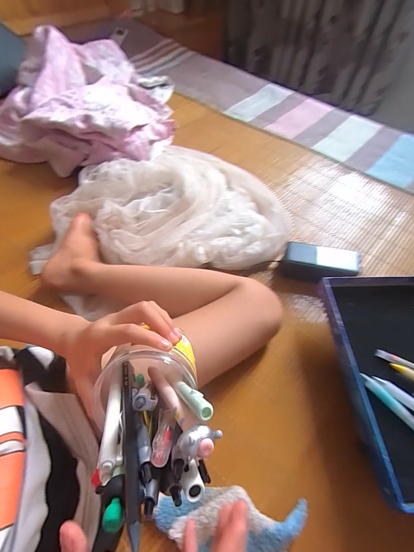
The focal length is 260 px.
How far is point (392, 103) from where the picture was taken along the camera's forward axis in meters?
1.175

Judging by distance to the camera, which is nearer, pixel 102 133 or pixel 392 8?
pixel 102 133

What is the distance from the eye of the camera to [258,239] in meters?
0.521

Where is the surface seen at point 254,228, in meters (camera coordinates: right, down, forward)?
(0.096, -0.095, 0.529)

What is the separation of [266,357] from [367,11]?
4.248 feet

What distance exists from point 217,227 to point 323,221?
24.8cm

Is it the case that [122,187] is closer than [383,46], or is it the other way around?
[122,187]

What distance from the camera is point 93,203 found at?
53.7 centimetres

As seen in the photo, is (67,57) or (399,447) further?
(67,57)

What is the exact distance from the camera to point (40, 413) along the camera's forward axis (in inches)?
10.28

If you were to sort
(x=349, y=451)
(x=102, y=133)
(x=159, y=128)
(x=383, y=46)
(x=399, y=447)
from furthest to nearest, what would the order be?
(x=383, y=46)
(x=159, y=128)
(x=102, y=133)
(x=349, y=451)
(x=399, y=447)

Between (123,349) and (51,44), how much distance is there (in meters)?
1.130

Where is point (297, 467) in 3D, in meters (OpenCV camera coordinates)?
(0.115, 0.243, 0.337)

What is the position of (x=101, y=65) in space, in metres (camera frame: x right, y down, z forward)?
(-0.383, -0.765, 0.962)

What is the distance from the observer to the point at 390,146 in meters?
0.750

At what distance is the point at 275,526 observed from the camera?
0.273 metres

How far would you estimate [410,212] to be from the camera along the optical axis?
61.0 cm

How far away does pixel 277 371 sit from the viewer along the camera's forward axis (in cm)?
40.5

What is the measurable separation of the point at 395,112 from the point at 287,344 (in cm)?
135.0

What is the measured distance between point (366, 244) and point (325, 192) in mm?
176

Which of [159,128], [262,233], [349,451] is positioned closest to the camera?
[349,451]

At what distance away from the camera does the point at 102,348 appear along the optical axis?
22.2cm

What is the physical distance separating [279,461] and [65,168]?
772mm
